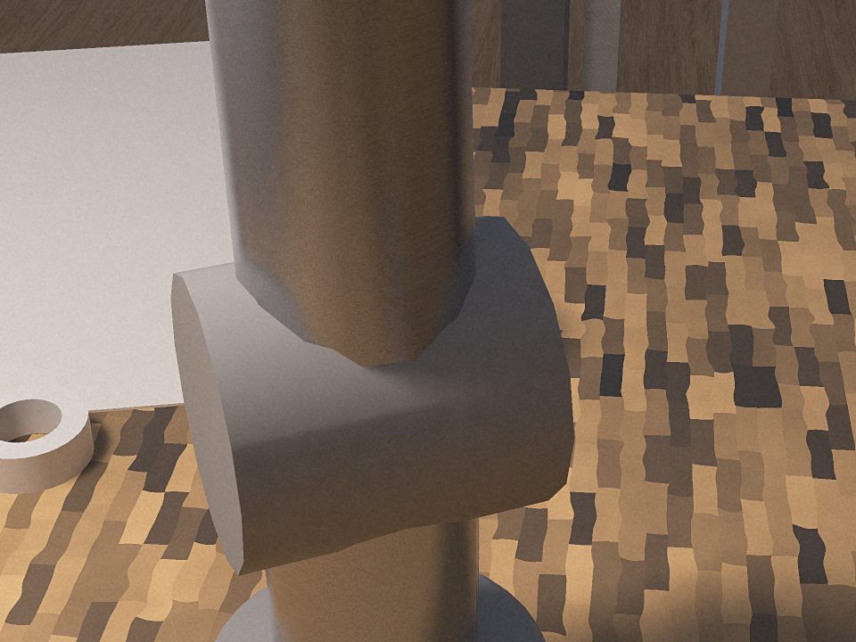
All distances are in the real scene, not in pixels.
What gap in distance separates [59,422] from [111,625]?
127mm

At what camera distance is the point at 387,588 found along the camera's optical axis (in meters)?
0.466

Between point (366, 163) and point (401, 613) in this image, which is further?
point (401, 613)

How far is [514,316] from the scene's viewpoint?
43.5cm

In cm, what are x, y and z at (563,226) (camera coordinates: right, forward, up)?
(7.4, 85.1, 5.2)

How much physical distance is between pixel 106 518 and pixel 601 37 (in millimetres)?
2056

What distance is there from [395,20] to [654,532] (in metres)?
0.318

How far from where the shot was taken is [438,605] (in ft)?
1.571

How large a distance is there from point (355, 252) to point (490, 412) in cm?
6.3

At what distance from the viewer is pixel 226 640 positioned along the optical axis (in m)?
0.537

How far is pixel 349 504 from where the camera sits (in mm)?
430

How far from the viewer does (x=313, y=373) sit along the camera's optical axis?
0.419 meters

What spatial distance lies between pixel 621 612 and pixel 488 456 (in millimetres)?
184

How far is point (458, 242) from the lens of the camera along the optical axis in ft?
1.389

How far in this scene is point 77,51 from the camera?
1.067 metres

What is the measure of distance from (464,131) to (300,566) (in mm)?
145

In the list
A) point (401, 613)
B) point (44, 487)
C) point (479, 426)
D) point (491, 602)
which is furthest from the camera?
point (44, 487)

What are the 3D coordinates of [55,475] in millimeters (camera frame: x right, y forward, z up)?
(-160, 664, -66)

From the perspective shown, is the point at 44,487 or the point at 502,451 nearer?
the point at 502,451

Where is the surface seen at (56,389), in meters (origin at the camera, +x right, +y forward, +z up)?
(-0.167, 0.695, -0.031)

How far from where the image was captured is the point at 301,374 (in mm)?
418

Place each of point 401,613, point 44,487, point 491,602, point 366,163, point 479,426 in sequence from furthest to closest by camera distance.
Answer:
point 44,487, point 491,602, point 401,613, point 479,426, point 366,163
